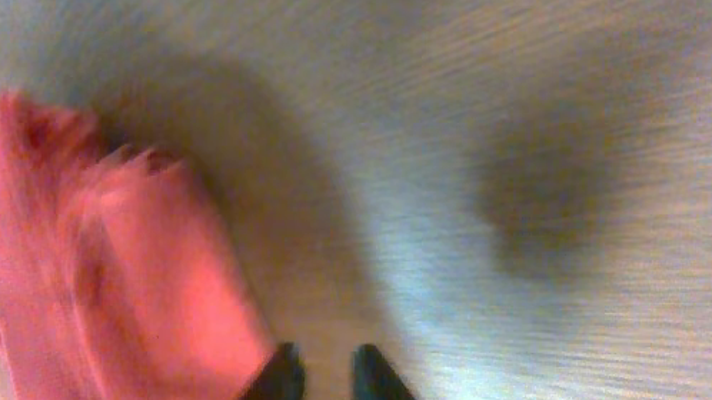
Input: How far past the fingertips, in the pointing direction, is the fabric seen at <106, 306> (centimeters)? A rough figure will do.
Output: 4
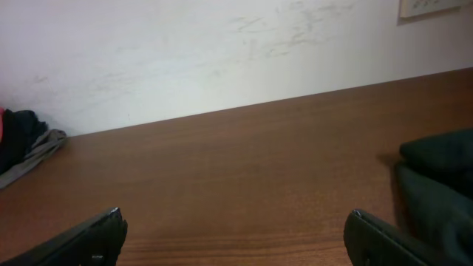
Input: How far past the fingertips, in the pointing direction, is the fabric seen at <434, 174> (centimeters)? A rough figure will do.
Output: 16
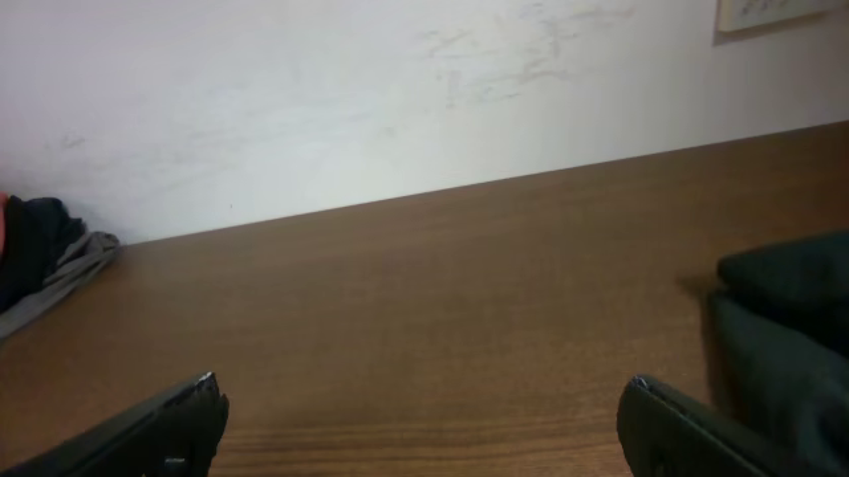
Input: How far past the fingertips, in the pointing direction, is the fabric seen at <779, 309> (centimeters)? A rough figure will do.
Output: 16
